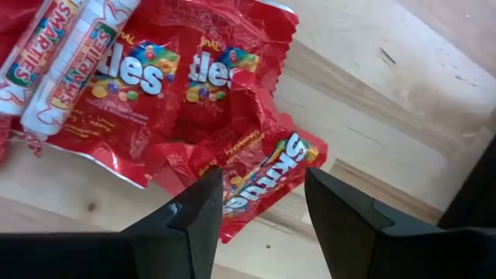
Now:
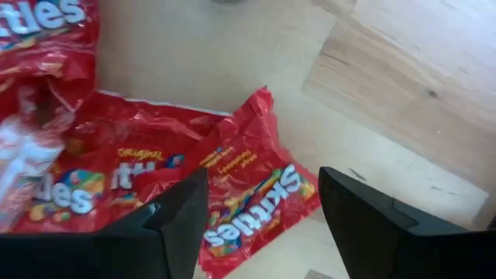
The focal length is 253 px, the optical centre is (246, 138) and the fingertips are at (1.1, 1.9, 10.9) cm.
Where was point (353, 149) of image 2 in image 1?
[384, 25]
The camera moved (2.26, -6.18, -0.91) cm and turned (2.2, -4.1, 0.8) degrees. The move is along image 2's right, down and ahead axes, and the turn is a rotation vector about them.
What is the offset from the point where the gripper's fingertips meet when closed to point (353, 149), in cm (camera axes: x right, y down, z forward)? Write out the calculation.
Same point in image 1: (384, 25)
Lens distortion: small
Without the rotation = (384, 25) rotated by (-2.2, 4.1, -0.8) degrees = (404, 30)
Disparity in y = 30 - 149 = -119 px
Pixels from centre = 30 - 138 = -108 px
Depth = (focal length * move down - pixels from centre * move ahead) / disparity = (253 * (-6.18) - (-108) * (-0.91)) / (-119) = (-1563.54 - 98.28) / (-119) = -1661.82 / (-119) = 14.0 cm
Right of the camera = (x - centre x) * depth / focal length = (353 - 246) * 14.0 / 253 = 5.9 cm
Down from the camera = (y - centre y) * depth / focal length = (149 - 138) * 14.0 / 253 = 0.6 cm
Offset = (right, down, depth) - fingertips = (5.9, 0.6, 14.0) - (1.1, 1.9, 10.9) = (4.8, -1.3, 3.1) cm
Would closing now pinch that exact spot? no
